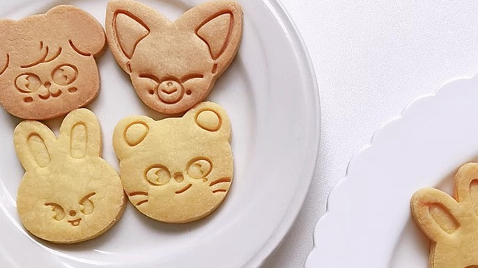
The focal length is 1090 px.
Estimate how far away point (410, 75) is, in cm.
48.4
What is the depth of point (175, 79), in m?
0.464
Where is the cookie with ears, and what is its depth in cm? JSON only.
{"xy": [472, 236], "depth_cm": 45.9}
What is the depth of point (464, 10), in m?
0.486
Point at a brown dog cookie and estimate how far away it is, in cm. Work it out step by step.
Pixel: (174, 50)
Endpoints: (112, 51), (237, 46)
Apparent span = sqrt((237 - 112)^2 + (51 - 46)^2) = 125 px
True span ≈ 5.3 cm
Distance from the camera = focal length * true span / apparent span = 1090 * 5.3 / 125 = 46.2 cm
